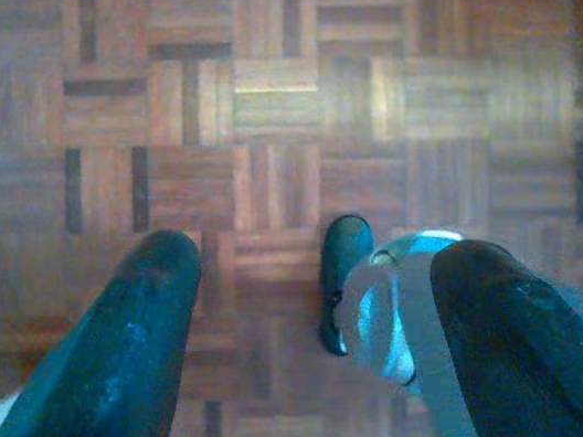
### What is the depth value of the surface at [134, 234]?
673mm.

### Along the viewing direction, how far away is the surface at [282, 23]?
684mm.

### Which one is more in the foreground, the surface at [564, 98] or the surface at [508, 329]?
The surface at [508, 329].

